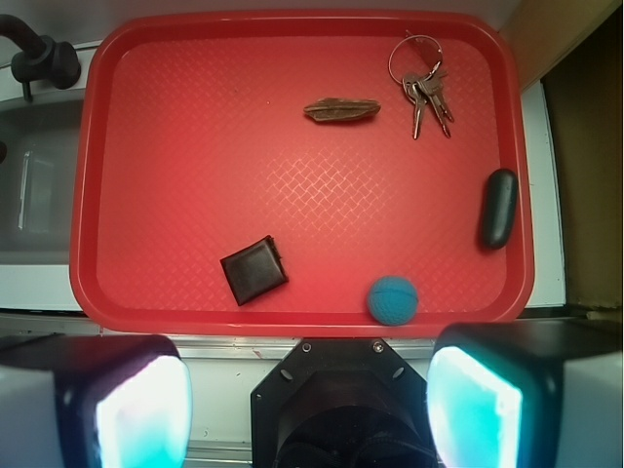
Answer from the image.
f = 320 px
Q1. Given a maximum jaw aperture of 10 centimetres, is the black wedge block seen at (253, 269) narrow enough to be grasped between the jaws?
1) Yes
2) No
A1. 1)

Q2. If the robot picked up the black wedge block seen at (253, 269), which way would it have to carry it in the image to reach the brown feather-shaped fob, down or up?
1) down
2) up
A2. 2)

Q3. Which direction in the image, down or up, should the blue ball be moved toward the dark blue-grey capsule?
1) down
2) up
A3. 2)

Q4. To bring the blue ball to the dark blue-grey capsule, is the motion to the right or to the left in the image?
1) left
2) right
A4. 2)

Q5. Is the blue ball too wide relative to a 2.3 centimetres gripper opening?
1) Yes
2) No
A5. 1)

Q6. Is the dark blue-grey capsule too wide to be grasped by fingers that can open only to 3.8 centimetres?
1) Yes
2) No
A6. 2)

